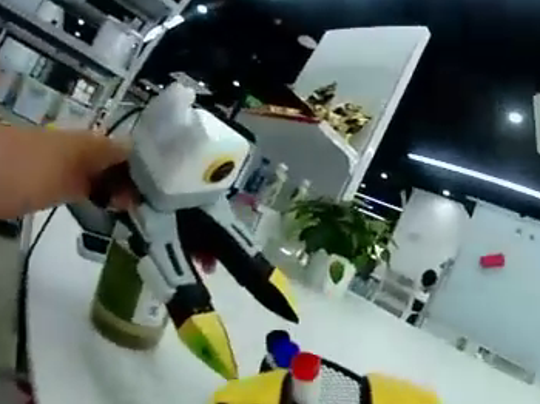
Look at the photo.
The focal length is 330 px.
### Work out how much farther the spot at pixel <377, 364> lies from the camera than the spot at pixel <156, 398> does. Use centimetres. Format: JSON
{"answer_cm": 30.1}

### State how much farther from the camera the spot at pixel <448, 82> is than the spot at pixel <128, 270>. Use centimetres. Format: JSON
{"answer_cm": 252.0}

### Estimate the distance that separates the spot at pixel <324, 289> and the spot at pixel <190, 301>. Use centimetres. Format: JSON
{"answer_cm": 81.7}

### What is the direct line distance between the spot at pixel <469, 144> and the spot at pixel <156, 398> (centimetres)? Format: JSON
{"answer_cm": 416.9}

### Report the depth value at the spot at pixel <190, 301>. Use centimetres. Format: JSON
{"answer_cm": 19.8}

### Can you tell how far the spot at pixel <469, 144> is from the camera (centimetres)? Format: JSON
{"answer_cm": 341.1}

